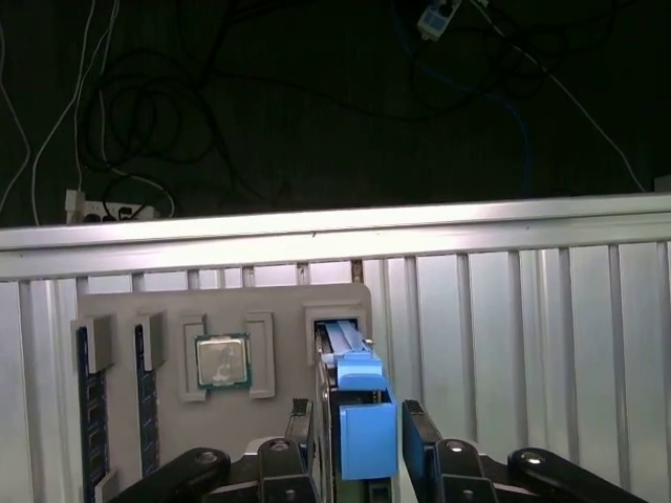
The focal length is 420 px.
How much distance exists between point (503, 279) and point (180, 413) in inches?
10.04

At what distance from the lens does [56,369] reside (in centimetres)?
29.5

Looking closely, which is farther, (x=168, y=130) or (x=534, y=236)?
(x=168, y=130)

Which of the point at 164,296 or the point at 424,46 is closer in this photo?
the point at 164,296

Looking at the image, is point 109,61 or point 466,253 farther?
point 109,61

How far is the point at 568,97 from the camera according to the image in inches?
46.02

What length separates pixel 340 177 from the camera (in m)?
1.132

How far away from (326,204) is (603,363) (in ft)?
2.868

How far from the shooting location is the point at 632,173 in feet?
3.898

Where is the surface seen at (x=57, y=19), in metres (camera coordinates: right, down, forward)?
(-0.747, -0.638, 1.100)

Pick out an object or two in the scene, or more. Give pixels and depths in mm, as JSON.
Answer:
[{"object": "processor chip", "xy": [222, 362], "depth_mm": 281}, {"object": "disk", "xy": [345, 337], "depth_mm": 221}, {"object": "grey tray", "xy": [275, 306], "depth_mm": 294}]

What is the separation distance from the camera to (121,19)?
1.105 meters

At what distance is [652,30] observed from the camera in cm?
117.6

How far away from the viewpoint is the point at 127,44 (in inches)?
43.56

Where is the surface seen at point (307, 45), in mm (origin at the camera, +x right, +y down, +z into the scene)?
(-76, -575, 1120)

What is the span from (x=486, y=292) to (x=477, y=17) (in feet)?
3.670

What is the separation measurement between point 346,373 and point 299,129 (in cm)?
104.9

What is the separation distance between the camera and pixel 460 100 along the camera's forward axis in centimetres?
115.0
